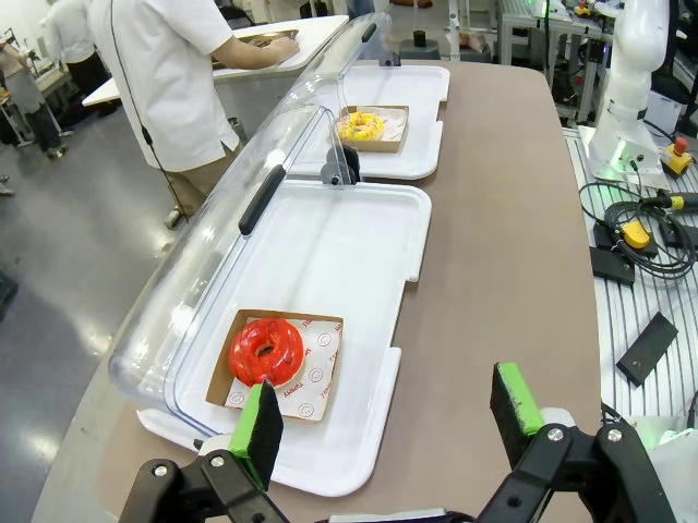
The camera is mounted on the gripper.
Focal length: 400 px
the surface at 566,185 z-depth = 606 mm.
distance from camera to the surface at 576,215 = 563 mm.
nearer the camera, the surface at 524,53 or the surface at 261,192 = The surface at 261,192.
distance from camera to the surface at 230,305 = 536 mm.
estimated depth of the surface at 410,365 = 452 mm.
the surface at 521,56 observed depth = 2481 mm.
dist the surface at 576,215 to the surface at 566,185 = 73 mm.
